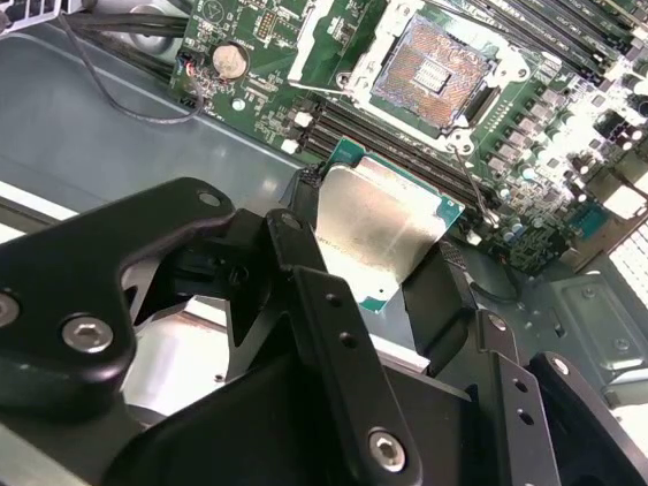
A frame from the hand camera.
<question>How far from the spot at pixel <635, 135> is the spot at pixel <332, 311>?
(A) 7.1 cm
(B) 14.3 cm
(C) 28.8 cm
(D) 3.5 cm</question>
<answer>C</answer>
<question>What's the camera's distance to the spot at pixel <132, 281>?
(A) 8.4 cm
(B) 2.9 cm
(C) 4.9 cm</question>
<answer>A</answer>
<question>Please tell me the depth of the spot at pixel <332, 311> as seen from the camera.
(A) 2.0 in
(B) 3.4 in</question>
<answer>B</answer>
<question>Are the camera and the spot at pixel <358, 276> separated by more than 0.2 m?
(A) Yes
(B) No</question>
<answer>B</answer>
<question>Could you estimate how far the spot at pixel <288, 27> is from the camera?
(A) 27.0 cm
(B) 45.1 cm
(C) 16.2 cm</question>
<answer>A</answer>
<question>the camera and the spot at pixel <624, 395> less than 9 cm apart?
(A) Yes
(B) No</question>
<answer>B</answer>
